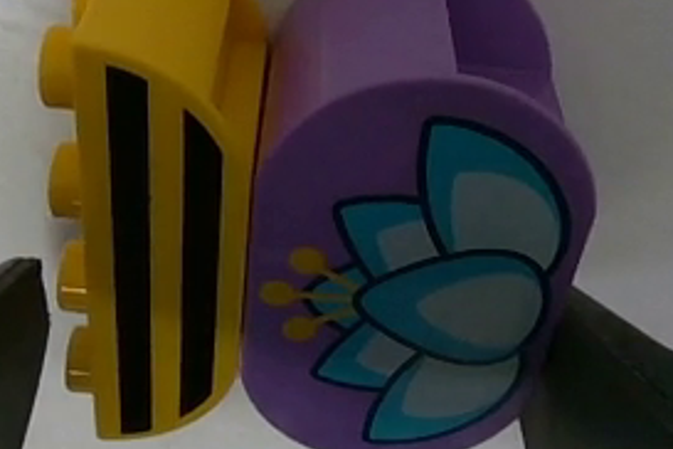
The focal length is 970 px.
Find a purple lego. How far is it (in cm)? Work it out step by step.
Position in the image: (422, 215)
Edge pixels: (254, 193), (591, 220)
Size in the image = √((591 - 254)² + (220 - 193)²) = 338 px
True size ≈ 3.6 cm
Depth = focal length · true size / size in the image = 970 · 3.6 / 338 = 10.3 cm
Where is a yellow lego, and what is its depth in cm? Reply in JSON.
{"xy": [159, 65], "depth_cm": 10.0}
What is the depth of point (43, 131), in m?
0.14
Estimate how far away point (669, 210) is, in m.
0.15
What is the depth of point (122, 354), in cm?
12.2
